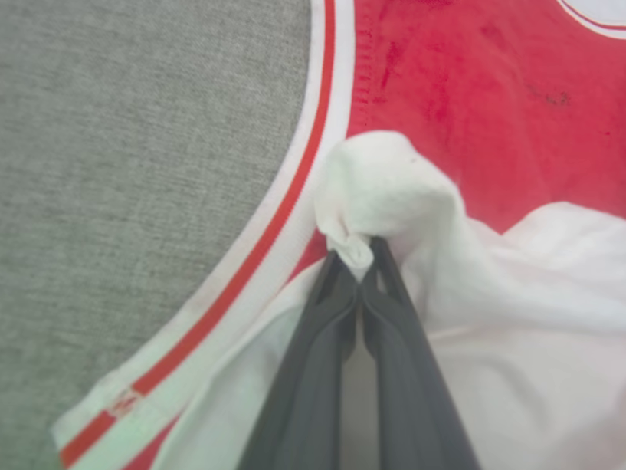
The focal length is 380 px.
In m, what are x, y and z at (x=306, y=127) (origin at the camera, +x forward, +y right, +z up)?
(0.117, -0.002, 0.034)

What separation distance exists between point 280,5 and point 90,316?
0.380 feet

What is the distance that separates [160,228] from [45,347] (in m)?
0.035

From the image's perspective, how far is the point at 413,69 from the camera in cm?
12.4

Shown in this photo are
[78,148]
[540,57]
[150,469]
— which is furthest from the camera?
[540,57]

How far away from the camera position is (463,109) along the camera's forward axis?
118mm

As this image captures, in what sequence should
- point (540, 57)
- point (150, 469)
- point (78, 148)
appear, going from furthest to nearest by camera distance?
1. point (540, 57)
2. point (78, 148)
3. point (150, 469)

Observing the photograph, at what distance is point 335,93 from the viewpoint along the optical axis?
12.1 cm

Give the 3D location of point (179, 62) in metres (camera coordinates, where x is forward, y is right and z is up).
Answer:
(0.119, -0.041, 0.053)

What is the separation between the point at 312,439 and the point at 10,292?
77 millimetres

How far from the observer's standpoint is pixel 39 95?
109mm

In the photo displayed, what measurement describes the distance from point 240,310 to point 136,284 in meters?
0.025

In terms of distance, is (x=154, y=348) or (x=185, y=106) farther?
(x=185, y=106)

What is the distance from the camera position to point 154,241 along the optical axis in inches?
3.97

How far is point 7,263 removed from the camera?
0.095 meters

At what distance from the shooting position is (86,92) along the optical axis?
0.111 metres

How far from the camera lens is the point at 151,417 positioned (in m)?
0.089

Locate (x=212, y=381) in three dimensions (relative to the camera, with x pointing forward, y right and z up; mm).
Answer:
(91, -23, -33)

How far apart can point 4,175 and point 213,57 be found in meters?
0.064

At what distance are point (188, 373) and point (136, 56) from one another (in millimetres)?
93

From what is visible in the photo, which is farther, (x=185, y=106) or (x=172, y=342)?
(x=185, y=106)

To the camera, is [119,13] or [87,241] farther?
[119,13]

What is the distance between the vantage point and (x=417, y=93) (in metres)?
0.122
